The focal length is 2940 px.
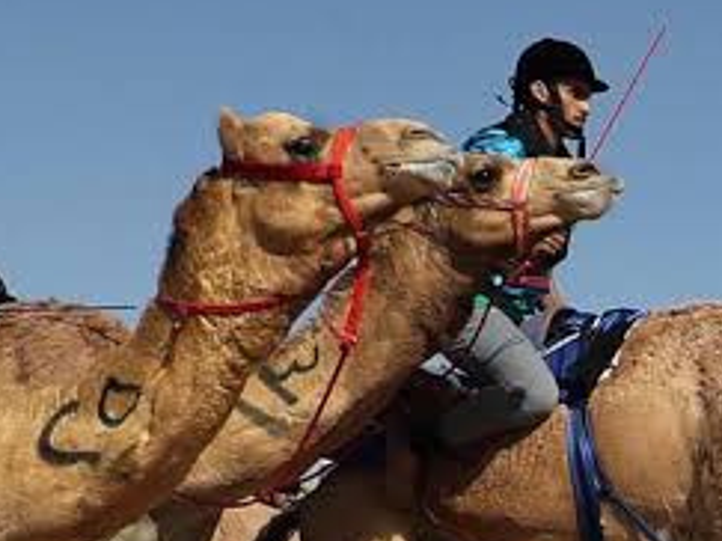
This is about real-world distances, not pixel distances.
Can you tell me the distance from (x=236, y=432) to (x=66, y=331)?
830mm

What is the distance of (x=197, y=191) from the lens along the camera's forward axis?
29.1 ft

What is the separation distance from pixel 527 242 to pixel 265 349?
1758mm

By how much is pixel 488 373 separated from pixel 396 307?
37.5 inches

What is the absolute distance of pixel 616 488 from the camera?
36.9ft

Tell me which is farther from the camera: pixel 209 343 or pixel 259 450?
pixel 259 450

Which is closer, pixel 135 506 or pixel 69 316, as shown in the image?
pixel 135 506

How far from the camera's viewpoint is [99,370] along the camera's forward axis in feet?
28.7

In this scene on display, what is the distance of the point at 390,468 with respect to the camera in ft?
37.8

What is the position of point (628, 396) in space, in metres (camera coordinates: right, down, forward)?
(1.04, 0.49, 11.37)

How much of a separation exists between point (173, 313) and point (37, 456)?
1.88 feet

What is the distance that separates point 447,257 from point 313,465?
44.0 inches

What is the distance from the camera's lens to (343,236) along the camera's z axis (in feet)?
28.6

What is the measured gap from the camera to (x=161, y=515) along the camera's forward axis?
10.9 meters

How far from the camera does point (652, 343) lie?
1152 cm

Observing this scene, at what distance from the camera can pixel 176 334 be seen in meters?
8.64

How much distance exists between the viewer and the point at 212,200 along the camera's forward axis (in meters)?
8.79

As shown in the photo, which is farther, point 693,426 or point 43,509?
point 693,426

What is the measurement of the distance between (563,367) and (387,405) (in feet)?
2.57

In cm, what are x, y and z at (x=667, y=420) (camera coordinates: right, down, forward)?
(117, 57, 1124)

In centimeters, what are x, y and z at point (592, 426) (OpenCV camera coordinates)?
(90, 60, 1135)
